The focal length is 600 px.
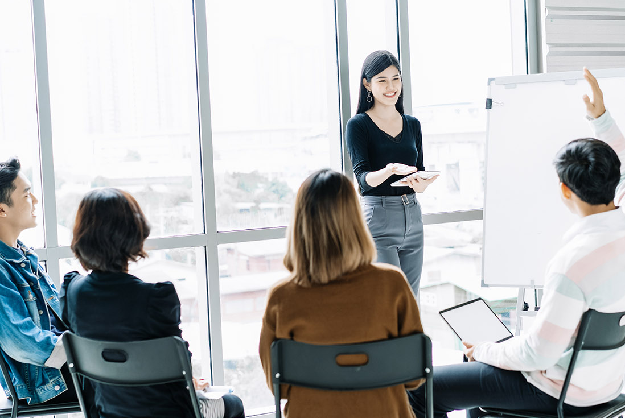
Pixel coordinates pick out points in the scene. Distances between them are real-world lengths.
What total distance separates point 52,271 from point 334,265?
1628 millimetres

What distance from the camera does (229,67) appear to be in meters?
2.95

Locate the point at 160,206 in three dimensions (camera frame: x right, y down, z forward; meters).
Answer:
(-0.72, -0.01, 2.85)

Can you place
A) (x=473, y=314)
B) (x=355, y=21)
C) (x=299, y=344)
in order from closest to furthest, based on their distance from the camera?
(x=299, y=344) < (x=473, y=314) < (x=355, y=21)

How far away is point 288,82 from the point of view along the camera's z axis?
3059mm

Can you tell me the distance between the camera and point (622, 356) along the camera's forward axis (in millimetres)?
1824

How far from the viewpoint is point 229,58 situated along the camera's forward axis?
2.94m

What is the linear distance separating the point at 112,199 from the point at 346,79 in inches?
67.4

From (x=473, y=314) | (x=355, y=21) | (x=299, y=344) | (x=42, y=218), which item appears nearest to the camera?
(x=299, y=344)

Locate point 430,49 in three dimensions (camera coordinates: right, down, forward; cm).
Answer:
(65, -88, 331)

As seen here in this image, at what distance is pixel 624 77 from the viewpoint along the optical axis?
276cm

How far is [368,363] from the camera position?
1490mm

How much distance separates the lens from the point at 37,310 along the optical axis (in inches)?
83.7

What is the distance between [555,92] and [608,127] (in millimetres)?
639

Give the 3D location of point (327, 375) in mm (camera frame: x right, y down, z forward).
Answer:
(37, 412, 1503)

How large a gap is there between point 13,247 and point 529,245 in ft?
7.14

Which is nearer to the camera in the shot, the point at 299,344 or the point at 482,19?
the point at 299,344

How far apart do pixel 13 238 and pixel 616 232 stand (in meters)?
1.98

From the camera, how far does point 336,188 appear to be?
1564 mm

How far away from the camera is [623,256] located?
1.70 m

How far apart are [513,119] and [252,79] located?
128 centimetres
